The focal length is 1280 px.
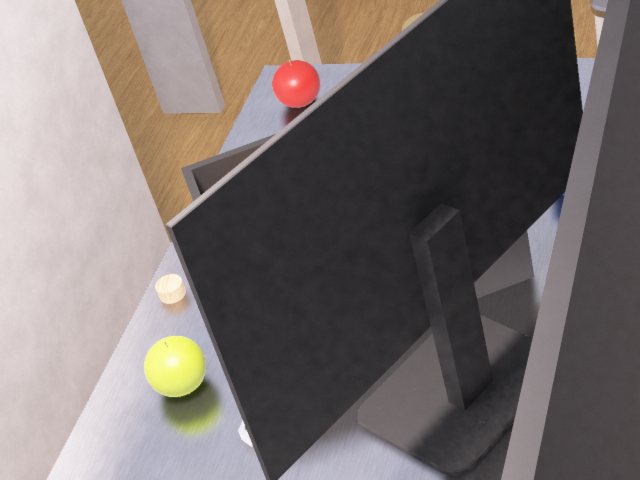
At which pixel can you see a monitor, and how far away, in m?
(390, 237), 1.333 m

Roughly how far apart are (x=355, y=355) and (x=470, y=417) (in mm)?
217

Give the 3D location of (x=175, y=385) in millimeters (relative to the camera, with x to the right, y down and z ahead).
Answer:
(-180, 182, 1602)

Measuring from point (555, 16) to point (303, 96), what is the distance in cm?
67.7

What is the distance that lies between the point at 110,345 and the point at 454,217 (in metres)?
1.168

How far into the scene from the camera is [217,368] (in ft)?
5.472

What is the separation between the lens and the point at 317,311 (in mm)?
1283

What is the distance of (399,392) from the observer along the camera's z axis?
61.14 inches

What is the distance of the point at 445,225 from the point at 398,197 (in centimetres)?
6.7

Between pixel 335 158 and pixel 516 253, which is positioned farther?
pixel 516 253

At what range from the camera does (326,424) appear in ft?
4.457

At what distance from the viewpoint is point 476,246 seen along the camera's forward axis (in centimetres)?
146.0

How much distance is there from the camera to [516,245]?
162.4cm

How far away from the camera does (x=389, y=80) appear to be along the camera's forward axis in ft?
4.092

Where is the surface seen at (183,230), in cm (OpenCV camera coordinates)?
(-11.8, -0.8, 110.8)

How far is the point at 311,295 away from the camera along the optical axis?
1268mm

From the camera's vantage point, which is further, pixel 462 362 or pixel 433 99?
pixel 462 362

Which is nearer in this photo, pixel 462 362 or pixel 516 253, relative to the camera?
pixel 462 362
